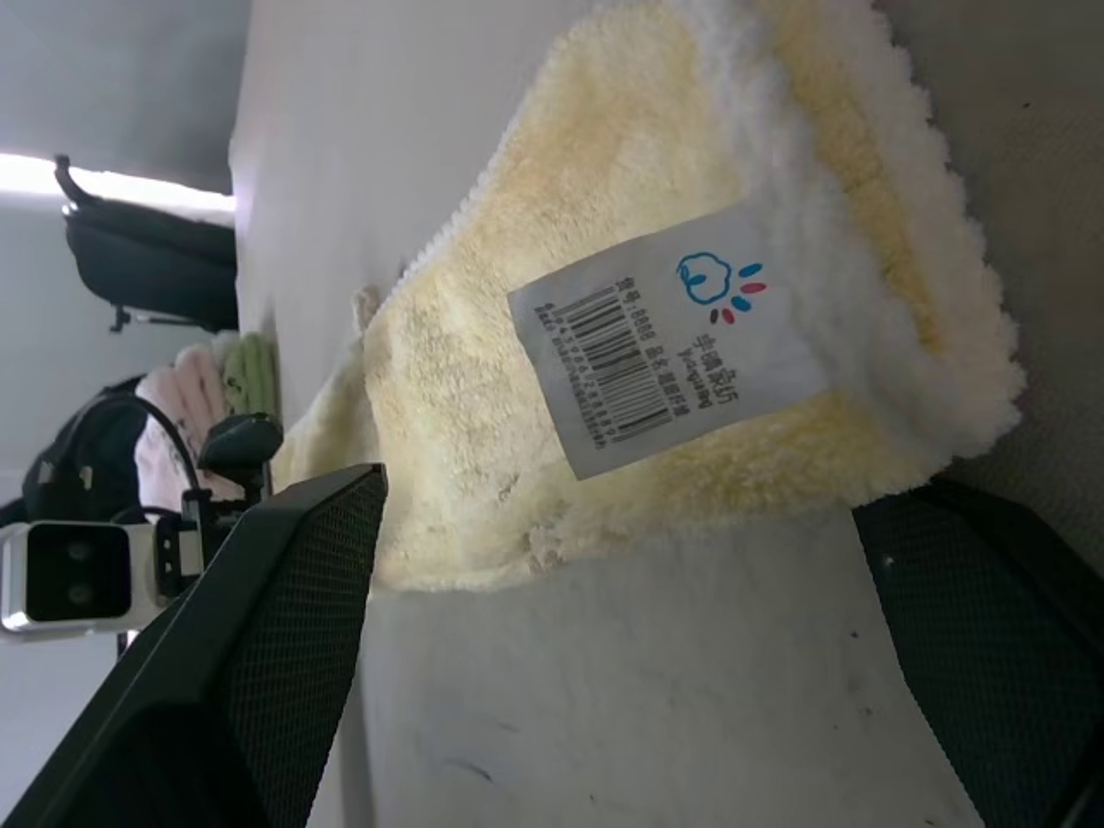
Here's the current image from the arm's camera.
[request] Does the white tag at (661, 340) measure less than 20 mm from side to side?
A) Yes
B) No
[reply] B
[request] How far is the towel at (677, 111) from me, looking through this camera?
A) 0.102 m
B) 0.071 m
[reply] A
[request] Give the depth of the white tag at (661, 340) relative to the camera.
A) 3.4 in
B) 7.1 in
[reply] A
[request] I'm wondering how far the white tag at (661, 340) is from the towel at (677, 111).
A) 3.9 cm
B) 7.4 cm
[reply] A
